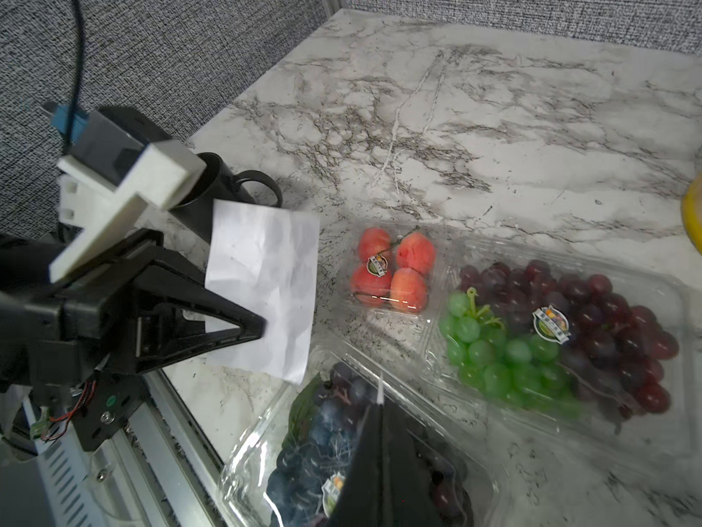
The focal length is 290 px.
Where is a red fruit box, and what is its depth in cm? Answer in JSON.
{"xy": [556, 335], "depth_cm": 20.7}
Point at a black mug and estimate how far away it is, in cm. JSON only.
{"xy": [217, 185], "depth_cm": 34.1}
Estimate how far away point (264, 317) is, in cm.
20.9
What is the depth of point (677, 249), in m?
0.29
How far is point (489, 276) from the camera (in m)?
0.25
